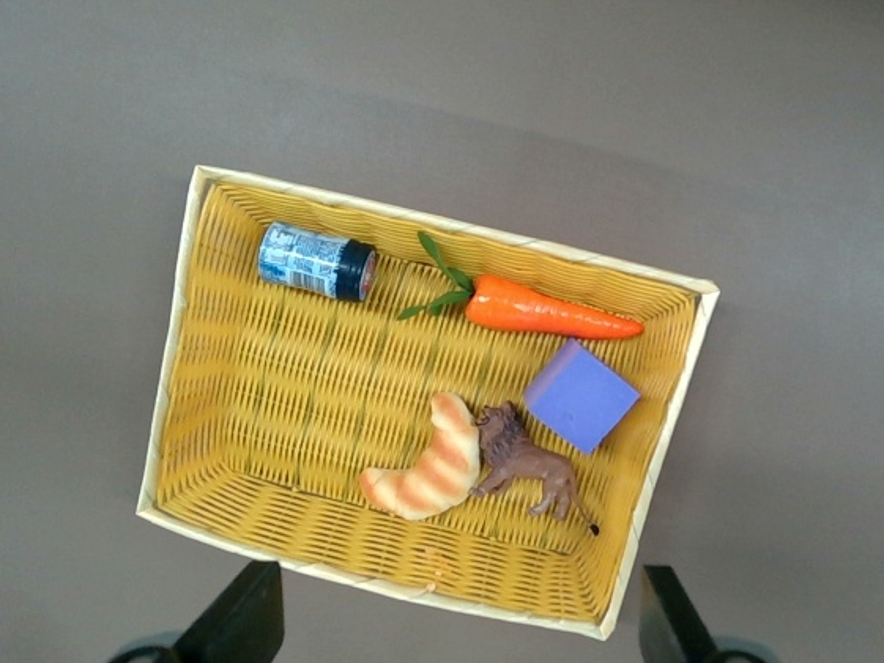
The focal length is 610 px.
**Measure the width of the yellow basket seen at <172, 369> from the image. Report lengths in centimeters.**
Around 38.3 centimeters

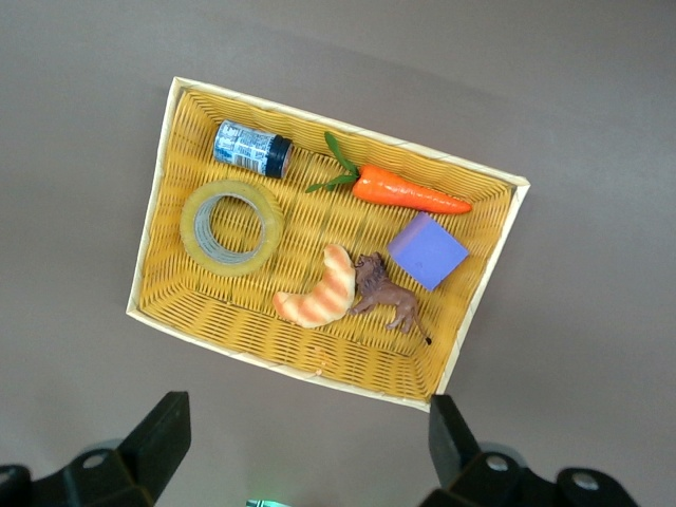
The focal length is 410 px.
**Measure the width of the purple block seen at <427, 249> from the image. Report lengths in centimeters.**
Around 7.4 centimeters

